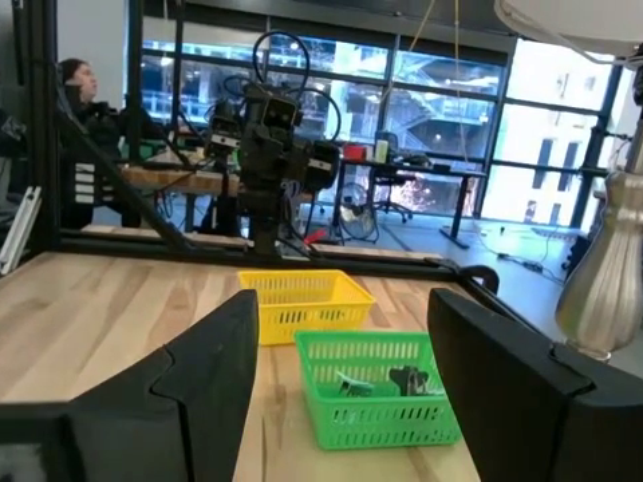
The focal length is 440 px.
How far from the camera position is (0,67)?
9.444ft

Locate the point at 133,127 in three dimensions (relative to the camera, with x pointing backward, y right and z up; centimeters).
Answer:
(-213.0, -92.9, 55.9)

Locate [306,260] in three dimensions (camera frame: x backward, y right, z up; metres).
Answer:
(-0.767, -0.028, -0.034)

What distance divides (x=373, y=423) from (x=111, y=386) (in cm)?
31.7

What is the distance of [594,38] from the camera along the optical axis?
1.215 feet

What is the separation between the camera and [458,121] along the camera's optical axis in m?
4.585

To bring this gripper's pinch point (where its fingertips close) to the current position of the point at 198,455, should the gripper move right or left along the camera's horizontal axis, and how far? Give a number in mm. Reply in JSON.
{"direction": "left", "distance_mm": 27}

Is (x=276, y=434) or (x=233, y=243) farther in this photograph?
(x=233, y=243)

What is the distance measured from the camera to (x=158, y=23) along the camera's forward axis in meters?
3.746

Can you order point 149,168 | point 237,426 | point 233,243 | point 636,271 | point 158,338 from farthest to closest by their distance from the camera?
point 149,168 → point 233,243 → point 158,338 → point 636,271 → point 237,426

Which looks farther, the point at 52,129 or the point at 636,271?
the point at 52,129

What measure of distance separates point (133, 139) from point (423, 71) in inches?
130.96

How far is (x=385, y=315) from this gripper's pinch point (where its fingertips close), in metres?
0.538

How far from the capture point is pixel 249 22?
14.053 ft

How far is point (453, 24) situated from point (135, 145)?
11.795 feet

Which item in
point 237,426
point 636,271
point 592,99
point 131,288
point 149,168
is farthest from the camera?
point 592,99

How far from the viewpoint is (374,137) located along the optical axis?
456.3 centimetres

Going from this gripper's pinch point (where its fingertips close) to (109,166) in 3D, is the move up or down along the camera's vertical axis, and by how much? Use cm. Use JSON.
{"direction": "up", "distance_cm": 13.7}

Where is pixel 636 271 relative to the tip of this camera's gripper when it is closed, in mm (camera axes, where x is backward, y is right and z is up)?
(-228, 233, -5)

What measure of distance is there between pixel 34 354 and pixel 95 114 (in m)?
1.754

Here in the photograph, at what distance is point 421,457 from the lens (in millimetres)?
364

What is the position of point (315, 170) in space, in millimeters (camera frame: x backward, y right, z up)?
(-617, -9, 99)

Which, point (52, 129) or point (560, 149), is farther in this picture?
point (560, 149)

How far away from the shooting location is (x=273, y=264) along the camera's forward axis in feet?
2.489

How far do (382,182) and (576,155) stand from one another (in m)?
2.128

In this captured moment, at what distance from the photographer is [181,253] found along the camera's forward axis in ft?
2.440

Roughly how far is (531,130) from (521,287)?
1.973 m
